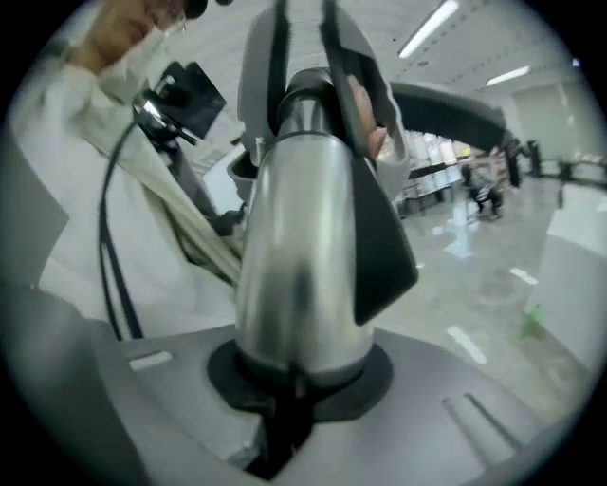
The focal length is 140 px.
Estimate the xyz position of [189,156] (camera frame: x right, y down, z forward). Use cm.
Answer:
(-226.8, -171.4, 211.7)

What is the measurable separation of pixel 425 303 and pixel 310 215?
1.308 meters

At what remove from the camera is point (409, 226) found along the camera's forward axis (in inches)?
82.54

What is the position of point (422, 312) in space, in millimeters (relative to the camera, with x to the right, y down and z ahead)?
(859, 508, 797)

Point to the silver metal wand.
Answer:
(303, 256)

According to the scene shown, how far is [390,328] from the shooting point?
0.827 meters

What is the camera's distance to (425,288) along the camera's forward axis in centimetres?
96.6

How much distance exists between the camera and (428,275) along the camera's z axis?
3.478 ft

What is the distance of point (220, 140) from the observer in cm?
223.7

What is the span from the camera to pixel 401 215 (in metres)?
2.468

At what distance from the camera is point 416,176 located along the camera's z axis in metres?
2.047

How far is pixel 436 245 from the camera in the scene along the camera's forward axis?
1.350m

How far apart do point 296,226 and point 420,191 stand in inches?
129.23
